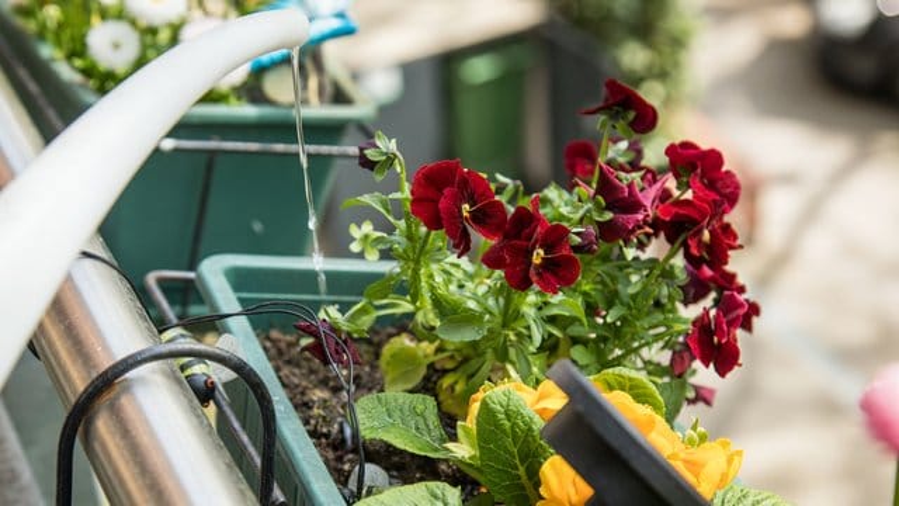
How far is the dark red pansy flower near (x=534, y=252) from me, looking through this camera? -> Approx. 1.090 m.
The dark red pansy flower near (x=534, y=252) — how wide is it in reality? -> Approx. 0.046 m.
